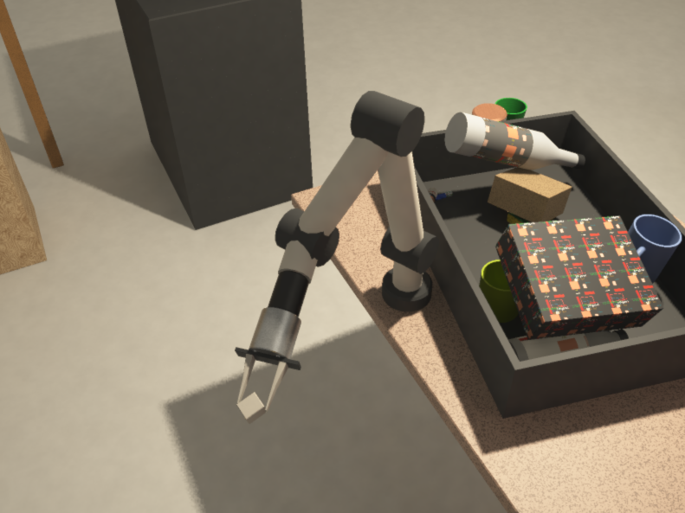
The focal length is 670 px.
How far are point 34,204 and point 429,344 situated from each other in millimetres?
2035

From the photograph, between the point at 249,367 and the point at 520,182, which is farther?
the point at 520,182

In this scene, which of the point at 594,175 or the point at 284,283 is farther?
the point at 594,175

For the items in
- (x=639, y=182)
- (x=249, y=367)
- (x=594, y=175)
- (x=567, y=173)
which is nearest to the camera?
(x=249, y=367)

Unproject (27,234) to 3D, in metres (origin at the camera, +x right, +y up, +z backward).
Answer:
(-1.065, 0.076, -2.271)

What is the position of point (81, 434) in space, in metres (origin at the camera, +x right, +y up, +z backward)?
(-0.720, -0.493, -1.856)

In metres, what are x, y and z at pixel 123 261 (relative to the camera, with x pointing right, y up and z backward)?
(-0.770, -0.018, -2.362)

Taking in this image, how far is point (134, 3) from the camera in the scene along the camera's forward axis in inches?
81.32

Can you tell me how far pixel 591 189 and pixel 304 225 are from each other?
2.297 ft

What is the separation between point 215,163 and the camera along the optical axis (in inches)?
91.68

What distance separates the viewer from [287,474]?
5.762 feet

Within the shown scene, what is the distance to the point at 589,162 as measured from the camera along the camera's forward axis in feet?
4.511

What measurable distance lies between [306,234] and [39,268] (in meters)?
1.688

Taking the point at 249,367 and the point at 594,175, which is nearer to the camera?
the point at 249,367

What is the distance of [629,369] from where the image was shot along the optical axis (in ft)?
3.286

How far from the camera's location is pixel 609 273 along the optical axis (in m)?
1.024

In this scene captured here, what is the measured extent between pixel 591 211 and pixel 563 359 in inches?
20.30

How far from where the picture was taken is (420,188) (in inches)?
48.55

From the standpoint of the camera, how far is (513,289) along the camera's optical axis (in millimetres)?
1045

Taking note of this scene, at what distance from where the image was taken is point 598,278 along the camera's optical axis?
101.7 centimetres

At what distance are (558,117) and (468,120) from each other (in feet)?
0.941

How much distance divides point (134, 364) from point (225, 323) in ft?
0.989

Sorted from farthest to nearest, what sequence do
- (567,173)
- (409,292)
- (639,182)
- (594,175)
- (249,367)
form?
(567,173)
(594,175)
(639,182)
(409,292)
(249,367)
